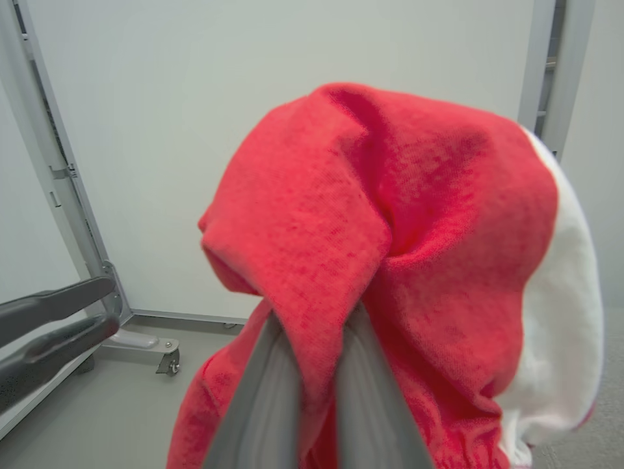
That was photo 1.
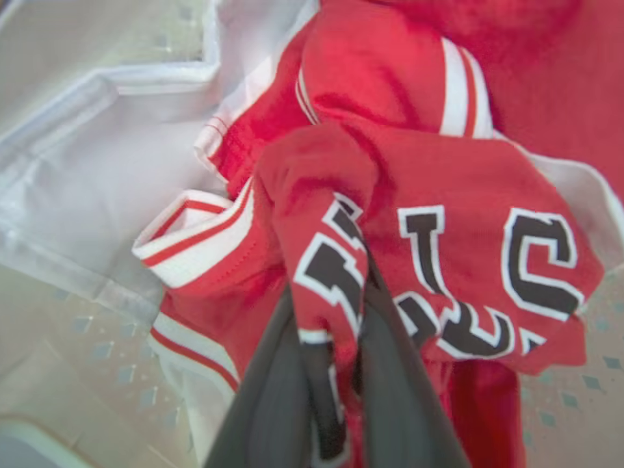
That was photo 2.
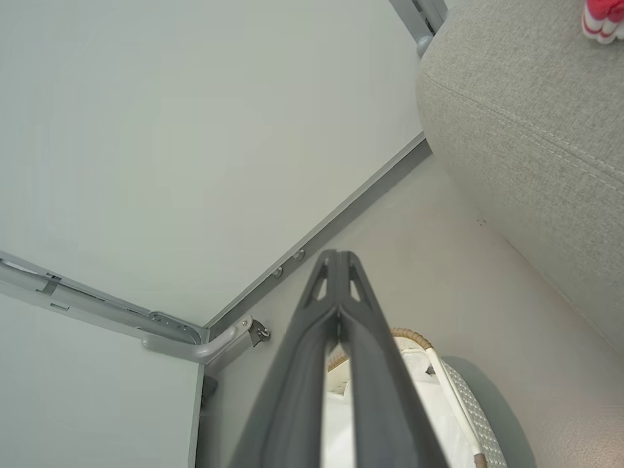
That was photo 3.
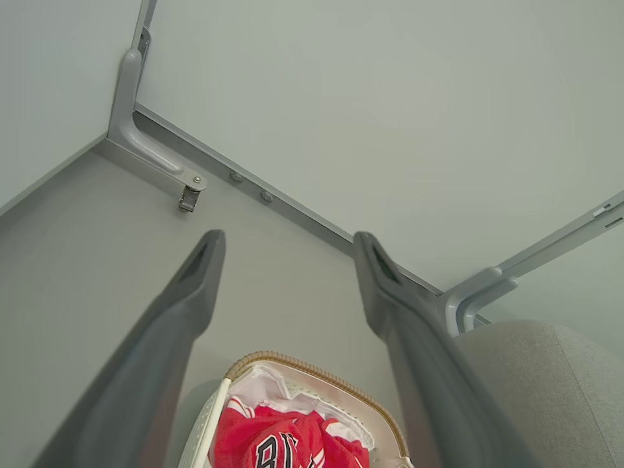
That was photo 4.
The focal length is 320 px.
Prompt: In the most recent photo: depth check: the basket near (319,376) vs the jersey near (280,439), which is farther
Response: basket

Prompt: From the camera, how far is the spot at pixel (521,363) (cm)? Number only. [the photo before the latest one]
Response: 42.1

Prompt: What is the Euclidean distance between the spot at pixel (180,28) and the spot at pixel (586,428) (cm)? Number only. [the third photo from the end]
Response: 21.5

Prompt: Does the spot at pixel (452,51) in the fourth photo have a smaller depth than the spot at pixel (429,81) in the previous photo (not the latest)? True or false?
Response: false

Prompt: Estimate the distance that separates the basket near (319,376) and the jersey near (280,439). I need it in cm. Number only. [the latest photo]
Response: 11.3

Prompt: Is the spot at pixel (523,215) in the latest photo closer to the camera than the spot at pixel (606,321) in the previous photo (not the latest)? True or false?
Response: false

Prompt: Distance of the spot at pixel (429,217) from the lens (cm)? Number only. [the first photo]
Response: 9.3

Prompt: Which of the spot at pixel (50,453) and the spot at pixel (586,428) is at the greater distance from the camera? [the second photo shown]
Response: spot at pixel (586,428)

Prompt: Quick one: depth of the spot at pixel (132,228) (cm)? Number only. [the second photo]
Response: 12.6

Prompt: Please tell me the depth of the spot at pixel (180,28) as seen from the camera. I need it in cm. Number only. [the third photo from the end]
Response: 10.2

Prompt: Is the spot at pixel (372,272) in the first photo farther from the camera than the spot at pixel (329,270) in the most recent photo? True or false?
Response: false

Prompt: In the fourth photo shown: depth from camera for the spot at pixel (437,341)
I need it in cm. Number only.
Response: 7.1

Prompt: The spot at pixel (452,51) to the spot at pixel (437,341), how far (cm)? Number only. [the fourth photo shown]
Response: 60.0

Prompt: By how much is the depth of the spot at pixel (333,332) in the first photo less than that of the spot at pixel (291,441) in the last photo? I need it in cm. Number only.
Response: 29.3

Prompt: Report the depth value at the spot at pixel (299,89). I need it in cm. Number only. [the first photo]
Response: 58.7

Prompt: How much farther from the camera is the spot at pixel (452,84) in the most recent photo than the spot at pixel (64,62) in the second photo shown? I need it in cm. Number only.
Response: 48.1

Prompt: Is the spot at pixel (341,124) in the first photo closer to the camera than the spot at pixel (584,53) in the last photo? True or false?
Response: true

